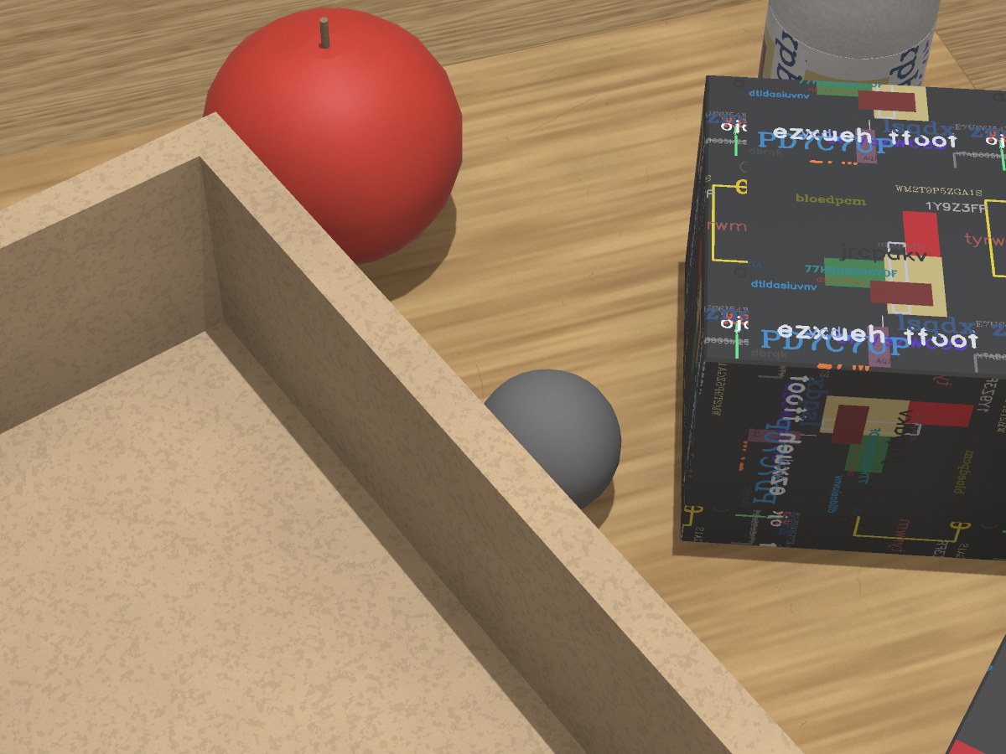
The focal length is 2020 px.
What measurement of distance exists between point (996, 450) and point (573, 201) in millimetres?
188

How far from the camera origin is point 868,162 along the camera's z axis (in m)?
0.570

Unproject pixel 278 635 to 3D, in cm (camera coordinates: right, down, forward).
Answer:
(-6.2, 7.2, 56.2)

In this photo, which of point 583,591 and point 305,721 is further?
point 305,721

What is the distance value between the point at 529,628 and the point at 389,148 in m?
0.158

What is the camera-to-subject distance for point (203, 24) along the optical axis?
6.342ft

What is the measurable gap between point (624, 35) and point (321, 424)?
21.2cm

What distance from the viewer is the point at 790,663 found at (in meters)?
0.561

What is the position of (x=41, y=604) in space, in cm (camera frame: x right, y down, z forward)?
(-13.0, 6.4, 56.8)

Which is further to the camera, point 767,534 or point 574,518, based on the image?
point 767,534

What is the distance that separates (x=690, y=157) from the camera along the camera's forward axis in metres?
0.689

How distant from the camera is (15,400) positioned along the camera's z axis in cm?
60.1

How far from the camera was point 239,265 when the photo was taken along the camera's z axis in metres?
0.596

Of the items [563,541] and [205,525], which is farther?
[205,525]

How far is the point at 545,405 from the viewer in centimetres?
56.4

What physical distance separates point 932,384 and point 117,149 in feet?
0.996

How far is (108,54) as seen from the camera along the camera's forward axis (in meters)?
1.904
